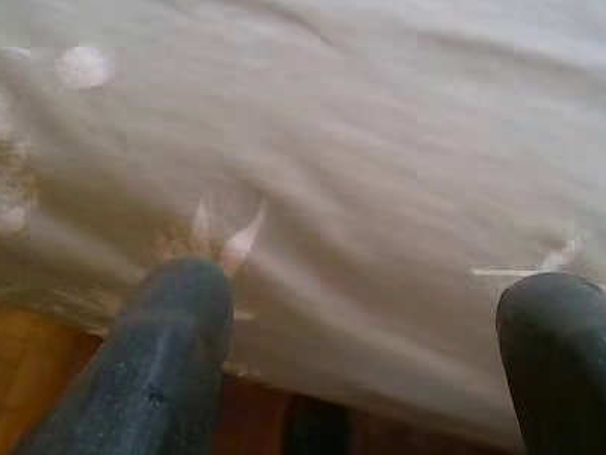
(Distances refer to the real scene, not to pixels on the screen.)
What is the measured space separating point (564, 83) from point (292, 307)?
0.519ft

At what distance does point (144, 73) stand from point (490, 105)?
0.151m

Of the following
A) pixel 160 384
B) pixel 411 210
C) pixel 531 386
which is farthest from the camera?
pixel 411 210

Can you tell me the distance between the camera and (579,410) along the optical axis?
0.071 metres

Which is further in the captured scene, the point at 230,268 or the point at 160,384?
the point at 230,268

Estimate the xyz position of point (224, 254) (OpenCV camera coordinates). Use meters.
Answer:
(-0.035, 0.012, 0.268)

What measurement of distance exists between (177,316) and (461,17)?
243 millimetres

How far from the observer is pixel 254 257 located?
0.876ft

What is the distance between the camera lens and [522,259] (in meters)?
0.259

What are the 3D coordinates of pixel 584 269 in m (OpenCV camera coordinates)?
(0.121, 0.018, 0.258)

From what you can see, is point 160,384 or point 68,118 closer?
point 160,384

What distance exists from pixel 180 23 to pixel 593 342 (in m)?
0.241

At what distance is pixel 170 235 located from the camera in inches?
10.55

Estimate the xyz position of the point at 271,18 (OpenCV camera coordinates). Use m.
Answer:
(-0.015, -0.092, 0.274)

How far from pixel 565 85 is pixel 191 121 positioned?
0.547ft

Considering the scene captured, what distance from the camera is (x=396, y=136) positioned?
0.265 meters

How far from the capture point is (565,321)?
0.080 m

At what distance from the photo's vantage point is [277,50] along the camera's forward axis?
0.890 feet

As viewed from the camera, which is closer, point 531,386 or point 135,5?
point 531,386

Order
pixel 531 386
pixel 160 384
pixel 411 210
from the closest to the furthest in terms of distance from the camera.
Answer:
pixel 160 384 < pixel 531 386 < pixel 411 210

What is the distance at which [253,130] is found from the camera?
264 mm

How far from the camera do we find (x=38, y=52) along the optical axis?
268mm

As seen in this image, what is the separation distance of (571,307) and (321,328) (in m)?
0.201
